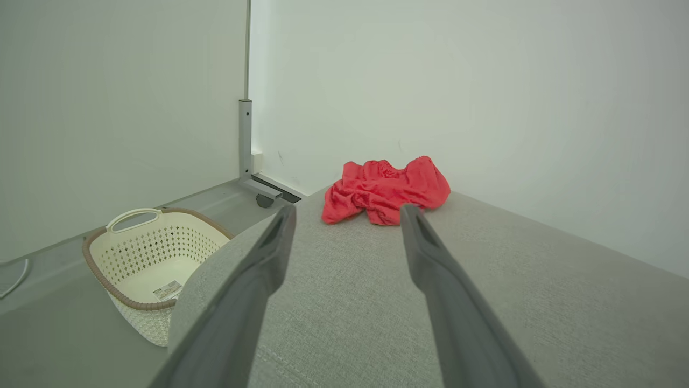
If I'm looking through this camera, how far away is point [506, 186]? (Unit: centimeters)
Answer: about 67.9 centimetres
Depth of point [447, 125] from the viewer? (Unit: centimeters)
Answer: about 70.9 centimetres
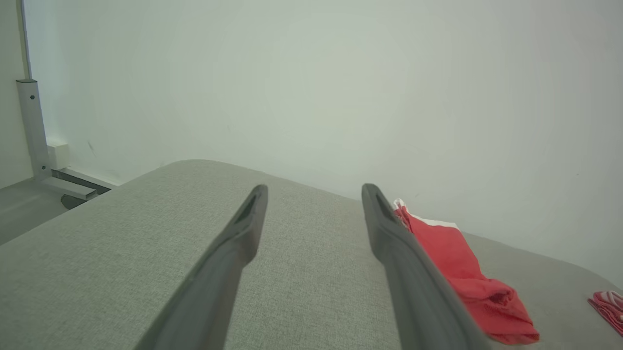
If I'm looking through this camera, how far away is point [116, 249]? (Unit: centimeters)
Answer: about 25.5 centimetres
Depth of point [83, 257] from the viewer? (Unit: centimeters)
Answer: about 23.8 centimetres
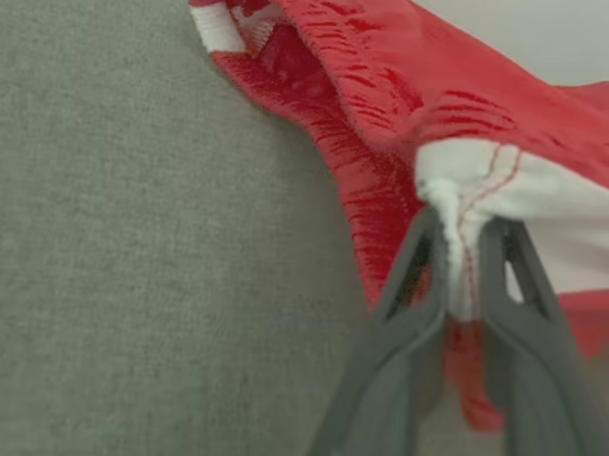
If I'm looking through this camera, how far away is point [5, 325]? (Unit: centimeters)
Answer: about 13.0 centimetres
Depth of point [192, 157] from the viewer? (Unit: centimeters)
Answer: about 17.6 centimetres
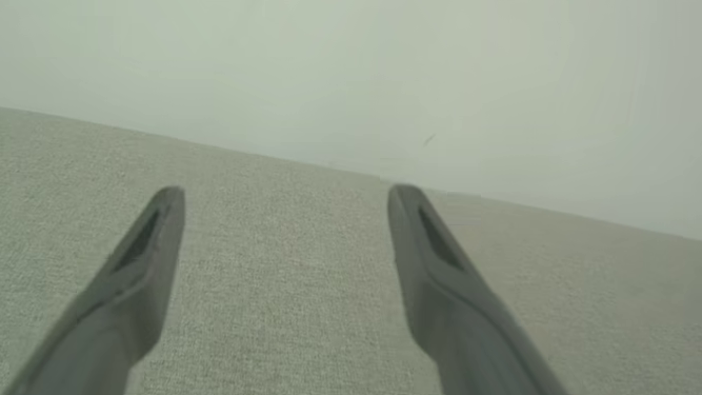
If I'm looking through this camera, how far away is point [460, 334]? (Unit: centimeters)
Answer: about 7.8 centimetres
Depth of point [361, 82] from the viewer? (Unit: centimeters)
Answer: about 65.7 centimetres
